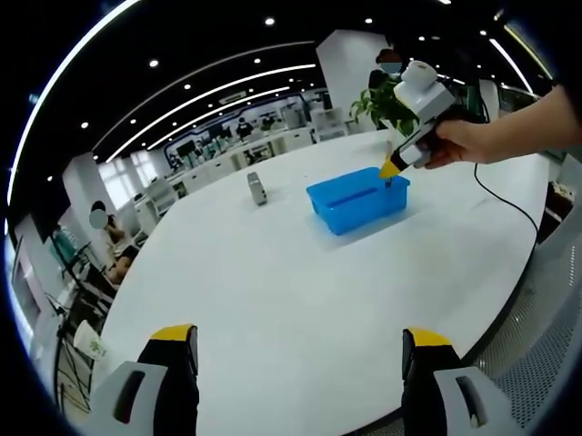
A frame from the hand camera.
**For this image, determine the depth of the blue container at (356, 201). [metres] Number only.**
0.28

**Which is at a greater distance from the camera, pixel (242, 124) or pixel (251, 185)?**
pixel (242, 124)

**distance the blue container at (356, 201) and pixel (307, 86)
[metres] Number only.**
5.65

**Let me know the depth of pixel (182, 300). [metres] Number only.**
0.28

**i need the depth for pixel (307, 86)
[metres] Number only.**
4.15

